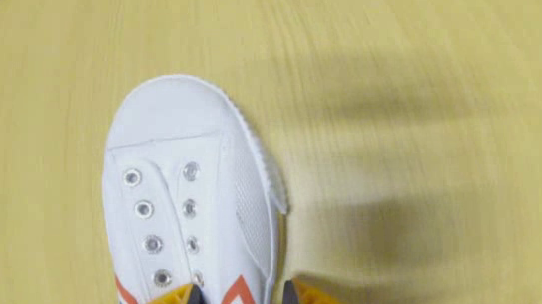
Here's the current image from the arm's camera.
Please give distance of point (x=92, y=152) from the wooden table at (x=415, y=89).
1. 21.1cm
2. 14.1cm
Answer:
1.
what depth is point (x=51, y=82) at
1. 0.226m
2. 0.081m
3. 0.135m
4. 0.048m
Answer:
1.
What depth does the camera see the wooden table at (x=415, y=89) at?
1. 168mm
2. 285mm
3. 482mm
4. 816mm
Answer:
1.
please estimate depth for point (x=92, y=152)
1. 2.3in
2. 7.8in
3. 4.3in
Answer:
2.
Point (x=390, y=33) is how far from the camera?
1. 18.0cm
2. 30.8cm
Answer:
1.
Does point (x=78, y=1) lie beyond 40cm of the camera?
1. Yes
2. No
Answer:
2.
